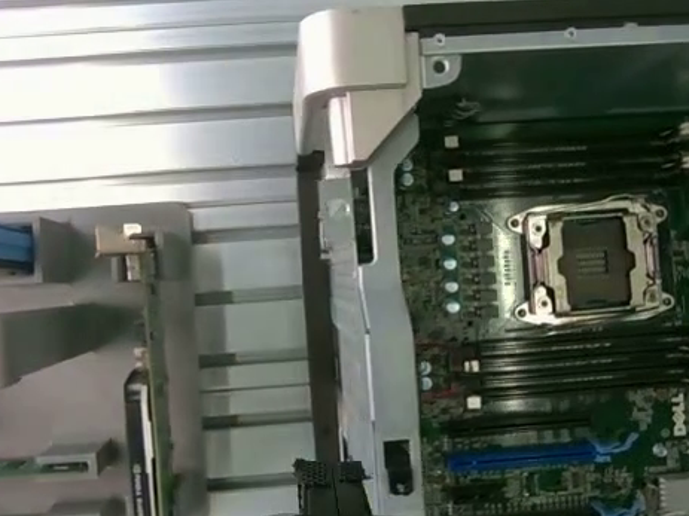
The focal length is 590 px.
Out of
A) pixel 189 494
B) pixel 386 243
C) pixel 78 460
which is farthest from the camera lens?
pixel 189 494

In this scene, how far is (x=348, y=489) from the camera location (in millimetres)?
137

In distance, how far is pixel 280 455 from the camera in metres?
0.373

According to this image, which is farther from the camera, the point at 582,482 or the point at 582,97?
the point at 582,482

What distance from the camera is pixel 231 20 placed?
0.381m

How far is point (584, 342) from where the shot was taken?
0.377m

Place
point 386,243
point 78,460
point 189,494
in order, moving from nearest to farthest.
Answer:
point 386,243, point 78,460, point 189,494

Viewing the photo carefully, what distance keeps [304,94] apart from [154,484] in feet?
0.673

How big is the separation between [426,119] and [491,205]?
68 mm

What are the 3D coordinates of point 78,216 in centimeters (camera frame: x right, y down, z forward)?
(-16.9, -2.6, 35.9)

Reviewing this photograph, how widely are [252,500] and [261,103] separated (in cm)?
25.7

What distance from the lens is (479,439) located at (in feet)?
1.213

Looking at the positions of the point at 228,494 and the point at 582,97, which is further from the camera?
the point at 228,494

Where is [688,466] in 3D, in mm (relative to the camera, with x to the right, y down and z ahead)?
(217, 132, 382)

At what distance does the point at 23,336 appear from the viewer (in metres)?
0.241

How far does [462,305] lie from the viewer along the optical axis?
37.1cm

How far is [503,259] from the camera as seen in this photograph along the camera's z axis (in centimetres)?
37.4

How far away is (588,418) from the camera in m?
0.373

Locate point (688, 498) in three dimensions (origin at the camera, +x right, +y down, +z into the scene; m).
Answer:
(0.211, 0.149, 0.372)

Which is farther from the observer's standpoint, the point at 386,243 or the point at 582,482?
the point at 582,482

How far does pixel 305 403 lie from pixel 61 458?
5.93 inches

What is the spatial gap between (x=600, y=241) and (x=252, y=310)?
0.224m

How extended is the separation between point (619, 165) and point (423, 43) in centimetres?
21.7
